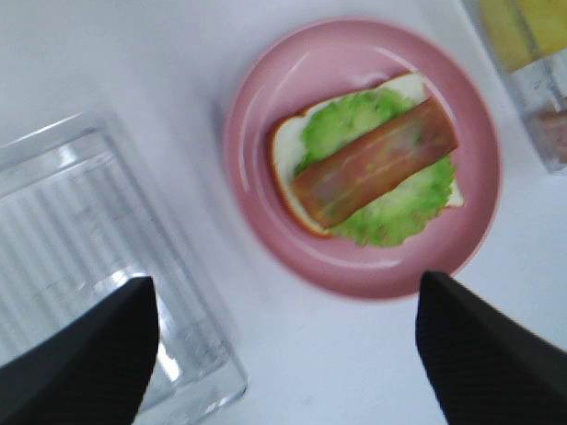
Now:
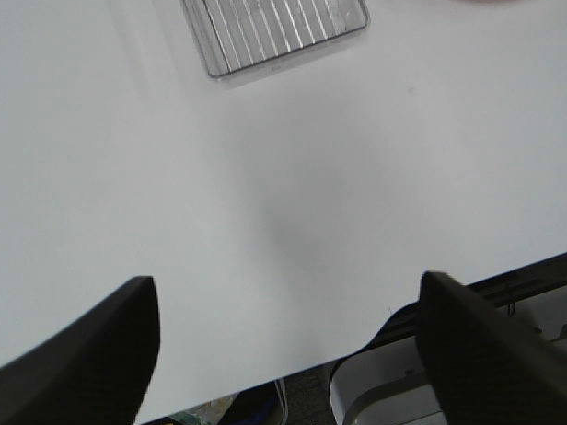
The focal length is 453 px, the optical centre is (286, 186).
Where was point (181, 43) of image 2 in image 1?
out of view
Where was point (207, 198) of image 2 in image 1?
out of view
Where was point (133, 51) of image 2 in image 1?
out of view
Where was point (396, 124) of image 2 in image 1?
out of view
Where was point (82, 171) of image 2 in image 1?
out of view
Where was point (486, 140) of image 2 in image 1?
out of view
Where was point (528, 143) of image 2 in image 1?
out of view
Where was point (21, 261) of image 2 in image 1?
out of view
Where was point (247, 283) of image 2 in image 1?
out of view
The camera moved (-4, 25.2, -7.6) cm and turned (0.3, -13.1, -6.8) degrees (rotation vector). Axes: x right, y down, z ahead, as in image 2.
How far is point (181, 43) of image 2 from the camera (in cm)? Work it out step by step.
Match in image 1: out of view, so can't triangulate
Depth by eye ~ 39.9 cm
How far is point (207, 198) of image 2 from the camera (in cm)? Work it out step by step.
Match in image 1: out of view, so can't triangulate
Depth by eye ~ 38.9 cm
